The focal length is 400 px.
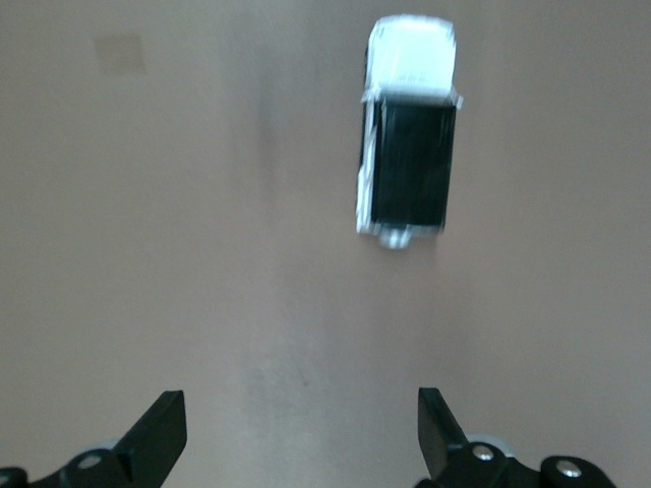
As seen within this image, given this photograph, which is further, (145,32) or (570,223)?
(570,223)

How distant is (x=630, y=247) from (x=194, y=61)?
32.3 centimetres

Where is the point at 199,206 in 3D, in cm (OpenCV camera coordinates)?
(-8.7, -2.8, 26.6)

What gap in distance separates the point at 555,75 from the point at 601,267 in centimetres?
13.7

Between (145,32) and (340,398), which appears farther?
(340,398)

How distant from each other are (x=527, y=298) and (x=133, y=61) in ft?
1.020

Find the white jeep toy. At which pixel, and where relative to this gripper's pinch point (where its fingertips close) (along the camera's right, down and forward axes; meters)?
(407, 153), offset (0.053, -0.114, 0.051)

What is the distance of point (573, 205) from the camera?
0.889 feet

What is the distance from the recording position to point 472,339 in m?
0.288

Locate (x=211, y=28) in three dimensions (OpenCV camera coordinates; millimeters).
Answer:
(-74, -138, 246)

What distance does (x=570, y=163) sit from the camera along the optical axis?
10.46 inches

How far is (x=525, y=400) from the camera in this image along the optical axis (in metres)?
0.298

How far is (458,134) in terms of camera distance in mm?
261

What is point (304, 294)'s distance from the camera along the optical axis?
0.279 metres

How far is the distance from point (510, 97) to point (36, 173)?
1.042 feet

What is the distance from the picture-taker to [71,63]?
248 mm

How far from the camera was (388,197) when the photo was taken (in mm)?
220

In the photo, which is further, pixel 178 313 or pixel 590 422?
pixel 590 422
